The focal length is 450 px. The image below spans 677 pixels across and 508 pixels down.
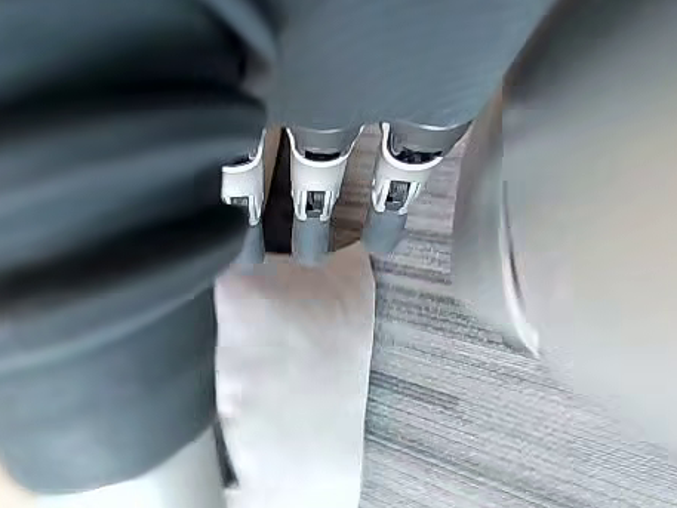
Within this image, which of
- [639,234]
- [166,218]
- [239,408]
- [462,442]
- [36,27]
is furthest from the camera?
[462,442]

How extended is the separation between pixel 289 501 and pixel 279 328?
8.59 inches

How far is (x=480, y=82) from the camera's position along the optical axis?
0.275 ft

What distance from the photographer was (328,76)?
78mm

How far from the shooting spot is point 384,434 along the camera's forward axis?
25.06 inches

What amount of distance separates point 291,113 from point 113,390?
5.6 cm

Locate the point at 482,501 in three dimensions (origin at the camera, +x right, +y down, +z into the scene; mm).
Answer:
(185, 322, 585)

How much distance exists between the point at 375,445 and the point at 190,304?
2.107 feet

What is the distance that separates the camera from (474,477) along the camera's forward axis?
1.934 feet

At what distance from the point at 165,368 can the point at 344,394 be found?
513 millimetres

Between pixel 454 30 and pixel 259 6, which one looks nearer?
pixel 259 6

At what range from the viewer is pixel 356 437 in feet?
1.887

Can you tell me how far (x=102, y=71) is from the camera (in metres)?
0.039

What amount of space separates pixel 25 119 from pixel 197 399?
4.6 cm

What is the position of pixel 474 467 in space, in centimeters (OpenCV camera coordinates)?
(17.6, 27.9, 59.0)

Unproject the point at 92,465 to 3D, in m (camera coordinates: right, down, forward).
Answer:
(-0.035, 0.030, 0.057)

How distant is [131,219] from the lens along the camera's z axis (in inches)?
2.07

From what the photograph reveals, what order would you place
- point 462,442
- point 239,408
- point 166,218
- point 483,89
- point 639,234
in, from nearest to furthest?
point 166,218 < point 483,89 < point 639,234 < point 239,408 < point 462,442

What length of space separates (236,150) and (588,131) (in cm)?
9.1

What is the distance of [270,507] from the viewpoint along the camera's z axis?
475mm

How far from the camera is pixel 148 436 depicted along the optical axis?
6.0 cm

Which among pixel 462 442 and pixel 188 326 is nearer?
pixel 188 326

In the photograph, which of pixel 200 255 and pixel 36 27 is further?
pixel 200 255
